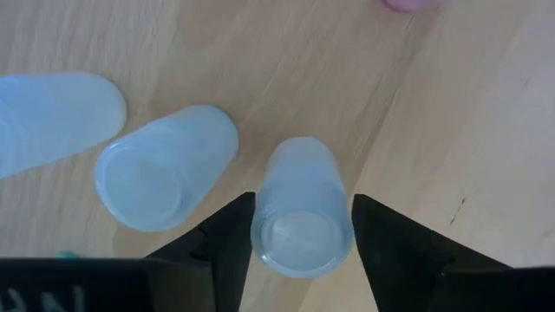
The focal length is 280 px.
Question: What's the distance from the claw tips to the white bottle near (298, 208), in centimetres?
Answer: Around 3.1 cm

